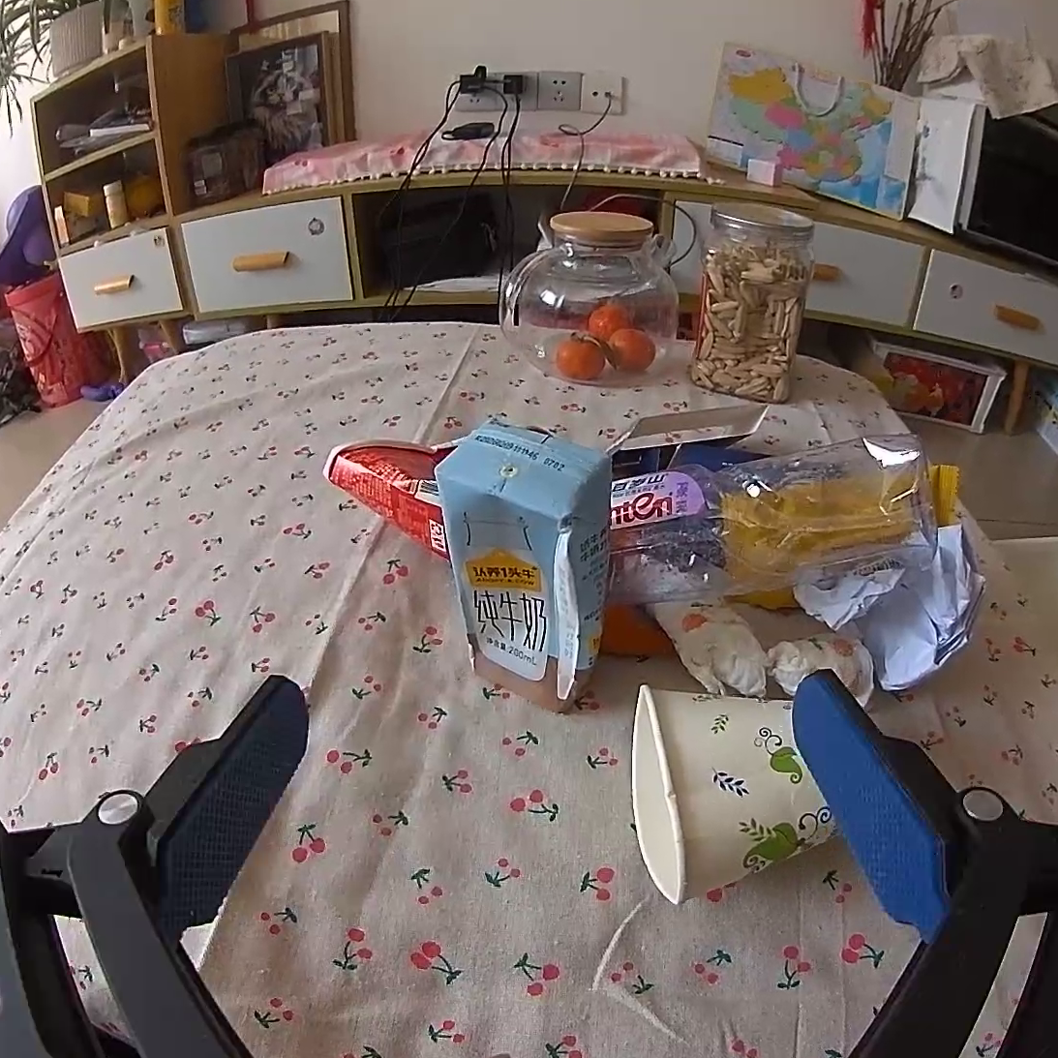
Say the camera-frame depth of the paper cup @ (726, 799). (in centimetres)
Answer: 14.8 cm
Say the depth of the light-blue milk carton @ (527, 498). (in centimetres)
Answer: 18.0 cm
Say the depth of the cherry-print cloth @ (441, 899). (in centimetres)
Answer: 18.2 cm
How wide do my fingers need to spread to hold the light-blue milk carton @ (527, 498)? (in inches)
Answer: 2.3 in
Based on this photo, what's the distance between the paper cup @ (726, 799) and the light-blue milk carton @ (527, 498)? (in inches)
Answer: 4.2 in
